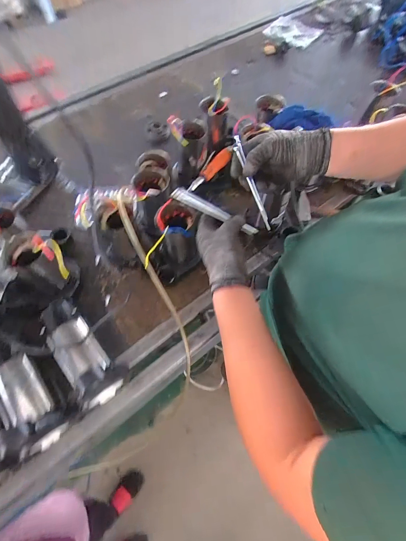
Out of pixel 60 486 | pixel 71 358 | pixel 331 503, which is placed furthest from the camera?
pixel 60 486

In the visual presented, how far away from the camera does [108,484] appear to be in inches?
41.90

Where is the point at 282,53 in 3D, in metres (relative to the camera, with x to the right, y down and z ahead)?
(0.359, -0.983, 1.202)

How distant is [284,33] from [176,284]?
136.6 cm

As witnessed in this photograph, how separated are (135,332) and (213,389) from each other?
2.626 feet

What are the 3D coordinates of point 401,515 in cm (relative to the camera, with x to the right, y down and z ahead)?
(16.0, 19.8, 21.4)

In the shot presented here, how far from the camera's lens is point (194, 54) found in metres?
1.209

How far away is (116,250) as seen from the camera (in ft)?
2.281

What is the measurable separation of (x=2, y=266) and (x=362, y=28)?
1831 mm

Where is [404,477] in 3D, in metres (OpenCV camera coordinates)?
(0.173, 0.178, 0.228)

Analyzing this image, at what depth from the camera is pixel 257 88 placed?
1.118m

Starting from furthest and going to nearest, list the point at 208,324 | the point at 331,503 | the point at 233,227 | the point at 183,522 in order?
the point at 183,522, the point at 208,324, the point at 233,227, the point at 331,503

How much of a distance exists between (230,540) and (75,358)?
3.735 feet

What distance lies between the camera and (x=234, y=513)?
1142 millimetres

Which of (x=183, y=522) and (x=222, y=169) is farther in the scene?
(x=183, y=522)

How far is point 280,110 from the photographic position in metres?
0.782

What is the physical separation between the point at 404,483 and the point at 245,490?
1245mm

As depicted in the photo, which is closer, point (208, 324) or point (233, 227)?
point (233, 227)

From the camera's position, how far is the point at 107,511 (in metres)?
1.030

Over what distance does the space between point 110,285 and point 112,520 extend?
974 millimetres

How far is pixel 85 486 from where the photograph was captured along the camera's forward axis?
1.035 metres

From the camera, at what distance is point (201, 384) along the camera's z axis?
129.5cm

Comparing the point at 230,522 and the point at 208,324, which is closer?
the point at 208,324
